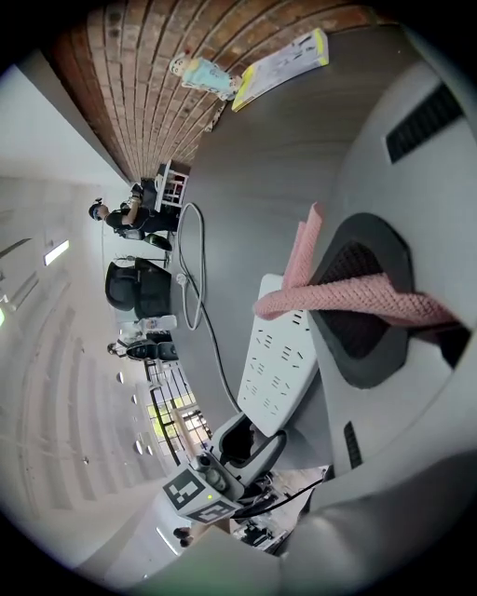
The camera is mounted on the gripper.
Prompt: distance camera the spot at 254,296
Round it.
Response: 0.21 m

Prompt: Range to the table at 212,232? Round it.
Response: 0.31 m

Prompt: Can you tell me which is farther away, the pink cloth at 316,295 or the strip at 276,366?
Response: The strip

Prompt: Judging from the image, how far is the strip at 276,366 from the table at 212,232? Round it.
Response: 0.30 m

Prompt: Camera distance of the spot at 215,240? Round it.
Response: 0.30 m

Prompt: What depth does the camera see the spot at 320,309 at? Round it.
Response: 0.08 m

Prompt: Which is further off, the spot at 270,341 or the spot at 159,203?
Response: The spot at 159,203

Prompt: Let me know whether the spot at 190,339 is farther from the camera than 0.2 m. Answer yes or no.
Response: Yes

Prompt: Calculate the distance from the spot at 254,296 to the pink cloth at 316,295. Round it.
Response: 0.13 m

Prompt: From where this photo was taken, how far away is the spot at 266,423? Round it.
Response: 0.16 m

